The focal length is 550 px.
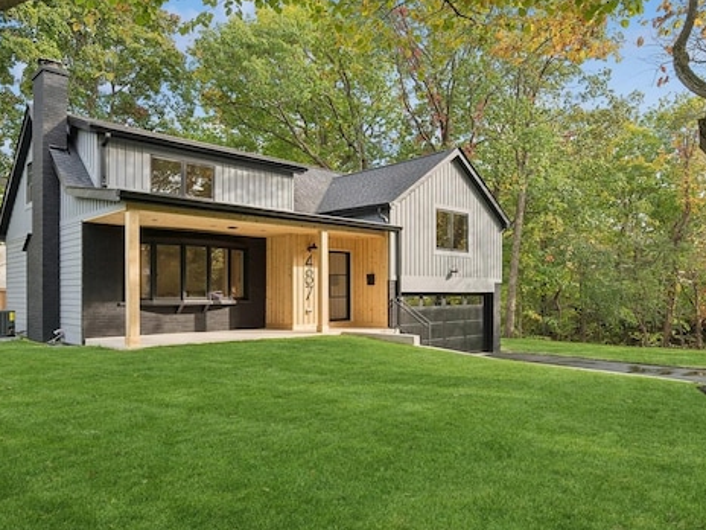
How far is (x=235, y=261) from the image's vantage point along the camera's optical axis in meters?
14.3

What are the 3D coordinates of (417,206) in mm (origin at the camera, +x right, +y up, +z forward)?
(1782, 1605, 15169)

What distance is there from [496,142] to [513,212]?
202 inches

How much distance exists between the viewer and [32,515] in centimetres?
322

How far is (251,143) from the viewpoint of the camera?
94.9 ft

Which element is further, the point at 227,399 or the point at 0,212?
the point at 0,212

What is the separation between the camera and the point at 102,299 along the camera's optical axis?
11.8 metres

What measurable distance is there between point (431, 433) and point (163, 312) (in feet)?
30.7

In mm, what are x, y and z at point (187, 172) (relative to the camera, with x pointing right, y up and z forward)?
(-3877, 2163, 13121)

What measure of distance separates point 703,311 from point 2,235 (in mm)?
25891

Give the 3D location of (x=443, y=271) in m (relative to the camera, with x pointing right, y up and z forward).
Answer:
(2.60, -0.20, 15.82)

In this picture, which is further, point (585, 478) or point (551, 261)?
point (551, 261)

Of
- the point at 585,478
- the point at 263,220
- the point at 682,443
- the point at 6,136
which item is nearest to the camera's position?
the point at 585,478

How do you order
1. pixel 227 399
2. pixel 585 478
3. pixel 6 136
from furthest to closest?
1. pixel 6 136
2. pixel 227 399
3. pixel 585 478

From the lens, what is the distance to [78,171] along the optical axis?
12548 mm

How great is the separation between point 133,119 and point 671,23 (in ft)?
77.6

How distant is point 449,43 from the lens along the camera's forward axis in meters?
6.72

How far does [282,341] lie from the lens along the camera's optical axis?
36.1 feet

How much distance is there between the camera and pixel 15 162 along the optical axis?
587 inches

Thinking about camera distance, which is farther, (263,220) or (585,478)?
(263,220)

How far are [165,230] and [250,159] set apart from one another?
2.86m

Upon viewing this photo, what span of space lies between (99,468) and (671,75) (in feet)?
33.1

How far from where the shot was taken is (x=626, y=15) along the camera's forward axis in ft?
20.2
